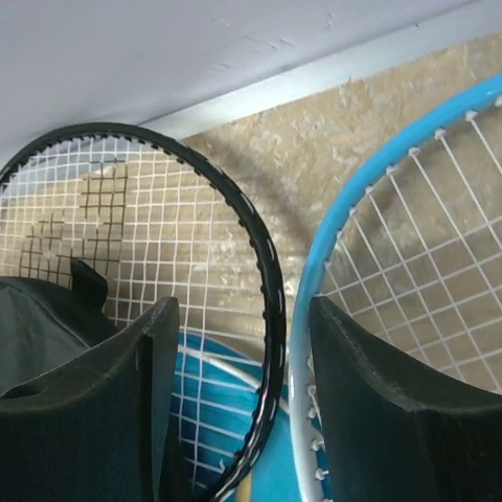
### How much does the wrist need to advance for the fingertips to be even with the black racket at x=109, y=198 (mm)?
approx. 91 millimeters

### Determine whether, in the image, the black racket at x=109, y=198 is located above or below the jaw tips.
above

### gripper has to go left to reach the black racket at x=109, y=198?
yes

